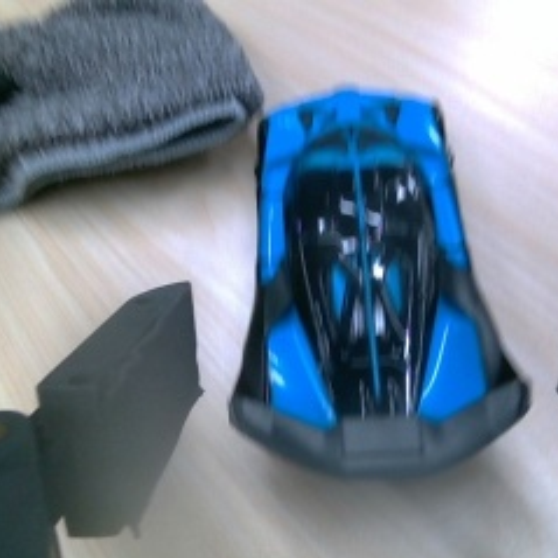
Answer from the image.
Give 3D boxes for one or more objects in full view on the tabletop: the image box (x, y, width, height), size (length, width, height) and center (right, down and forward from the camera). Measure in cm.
- blue toy car: [231, 89, 299, 387]; [13.9, 6.4, 3.4]; [2.5, -0.9, 15.6] cm

